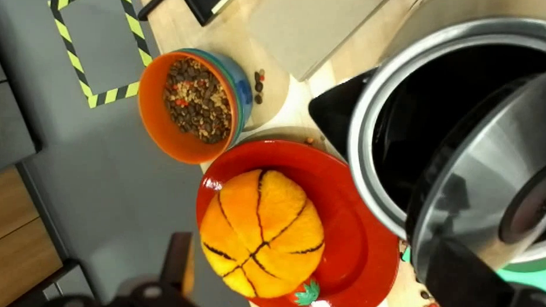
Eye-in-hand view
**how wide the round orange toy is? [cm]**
Close to 13 cm.

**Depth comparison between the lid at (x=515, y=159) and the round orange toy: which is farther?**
Probably the round orange toy.

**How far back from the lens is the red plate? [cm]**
Somewhere near 51 cm.

